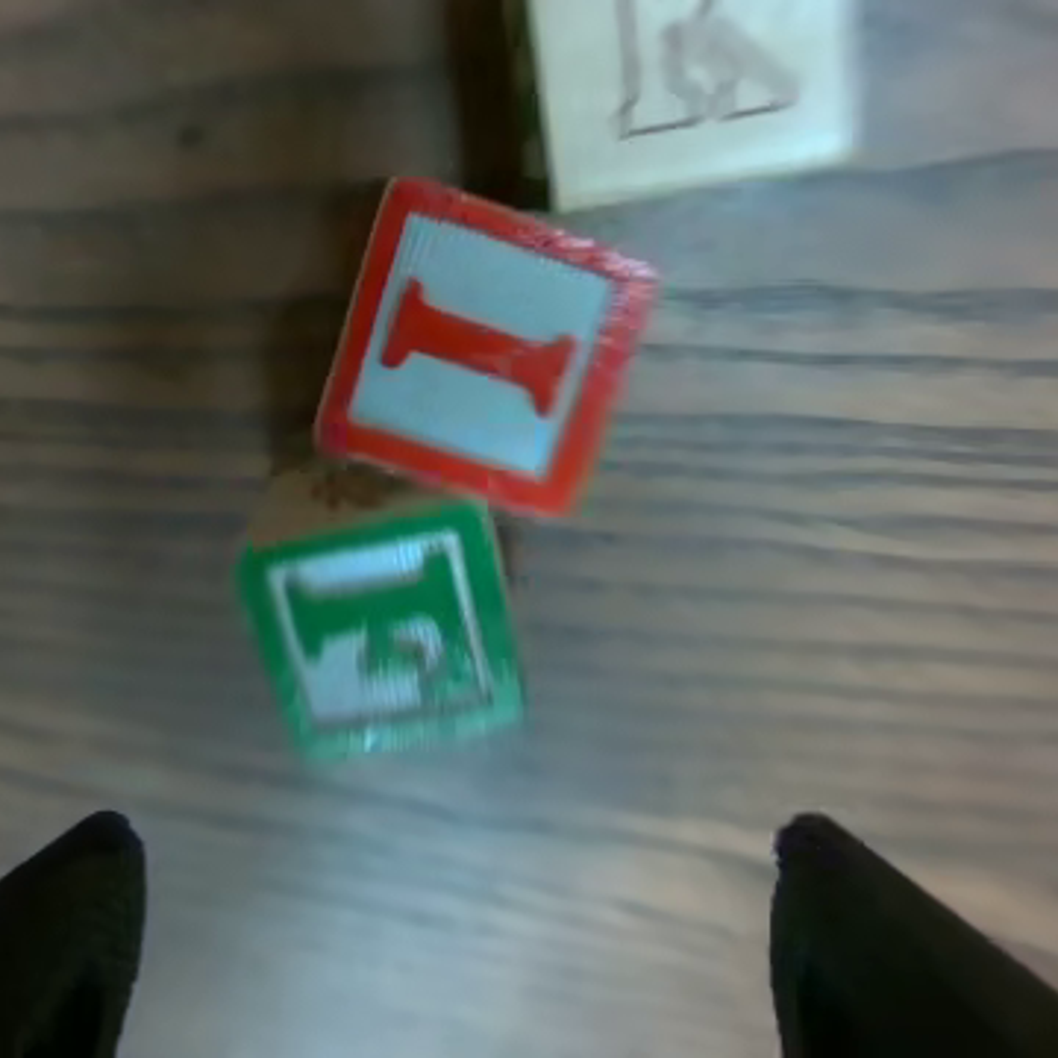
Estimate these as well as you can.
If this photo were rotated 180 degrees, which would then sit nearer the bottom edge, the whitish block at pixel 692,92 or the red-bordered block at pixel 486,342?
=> the whitish block
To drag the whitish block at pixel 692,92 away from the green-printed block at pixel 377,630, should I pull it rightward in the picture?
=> yes
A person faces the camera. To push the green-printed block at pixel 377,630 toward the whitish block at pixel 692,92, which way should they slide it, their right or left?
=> left
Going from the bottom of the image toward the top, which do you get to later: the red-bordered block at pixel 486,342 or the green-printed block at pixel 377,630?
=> the red-bordered block
